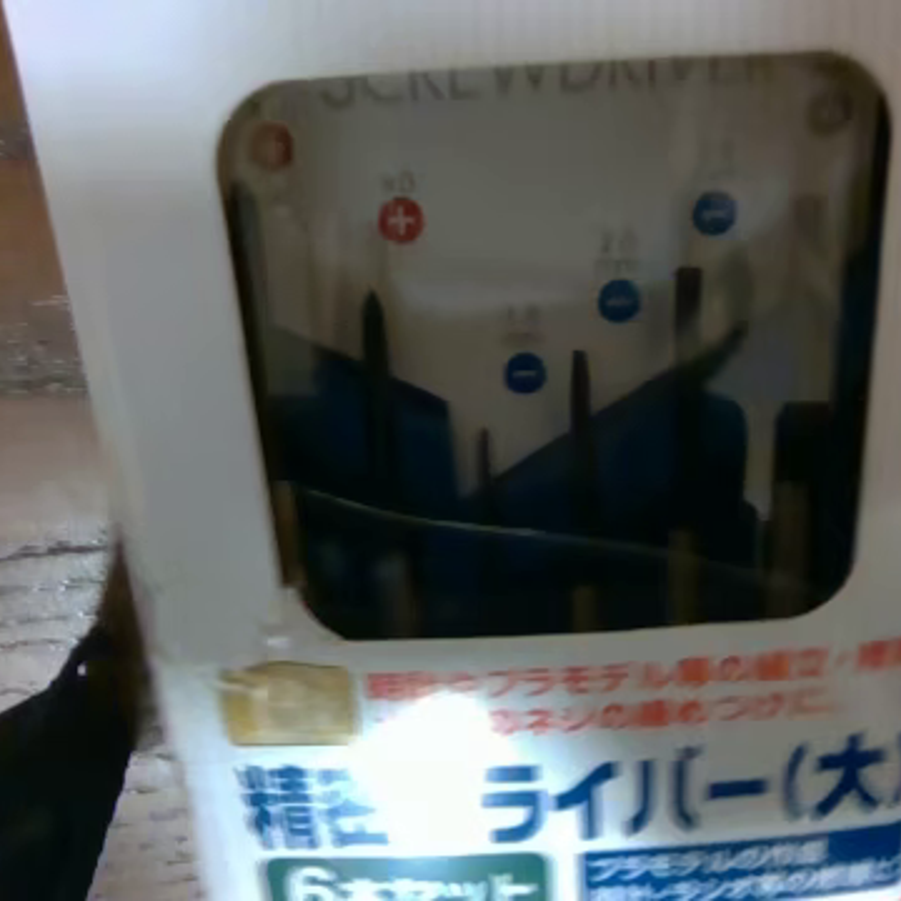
> Is the small blue-and-white screwdriver-set box at [549, 271] within a radius of 0.033 m around the gripper fingertips?
No
